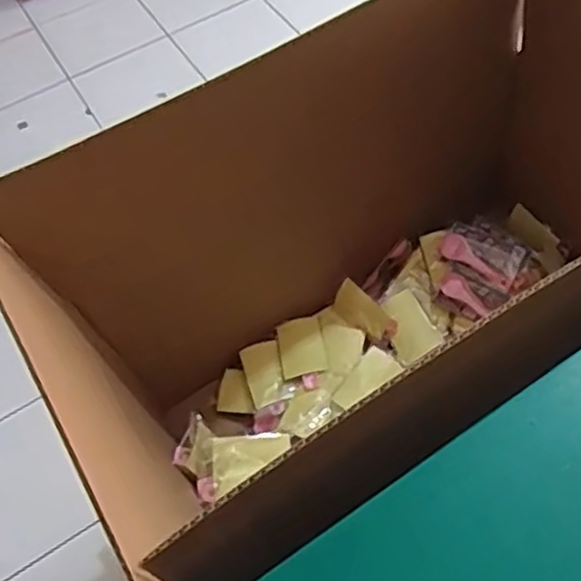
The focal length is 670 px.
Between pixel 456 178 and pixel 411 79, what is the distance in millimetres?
204

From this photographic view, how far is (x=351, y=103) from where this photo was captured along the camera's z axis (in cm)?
73.9

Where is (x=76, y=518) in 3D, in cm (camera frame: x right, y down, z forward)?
(-36.6, 39.9, 124.5)

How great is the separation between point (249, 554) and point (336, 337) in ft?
1.75

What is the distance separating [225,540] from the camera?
1.318 ft

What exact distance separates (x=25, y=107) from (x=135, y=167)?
1.48 meters

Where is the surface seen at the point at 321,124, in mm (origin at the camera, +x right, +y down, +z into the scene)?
(36, -183, 742)

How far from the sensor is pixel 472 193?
3.100 ft

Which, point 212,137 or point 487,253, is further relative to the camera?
point 487,253

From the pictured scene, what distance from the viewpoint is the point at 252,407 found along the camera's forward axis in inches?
35.68

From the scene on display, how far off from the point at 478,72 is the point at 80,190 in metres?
0.48

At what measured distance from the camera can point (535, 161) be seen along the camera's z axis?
36.31 inches

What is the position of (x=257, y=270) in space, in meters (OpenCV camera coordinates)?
(-0.039, -0.025, 0.869)

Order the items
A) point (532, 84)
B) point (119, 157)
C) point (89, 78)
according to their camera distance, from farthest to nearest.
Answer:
point (89, 78)
point (532, 84)
point (119, 157)

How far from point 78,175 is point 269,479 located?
1.104 ft

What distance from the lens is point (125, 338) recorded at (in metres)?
0.83

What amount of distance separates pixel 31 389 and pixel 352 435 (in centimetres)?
115.5

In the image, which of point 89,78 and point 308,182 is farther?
point 89,78

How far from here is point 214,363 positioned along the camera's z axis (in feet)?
3.07

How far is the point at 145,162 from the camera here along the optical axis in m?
0.64

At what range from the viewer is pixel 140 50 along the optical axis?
1986mm

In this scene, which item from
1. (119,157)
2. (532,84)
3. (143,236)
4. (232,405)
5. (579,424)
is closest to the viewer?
(579,424)

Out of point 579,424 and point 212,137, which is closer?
point 579,424
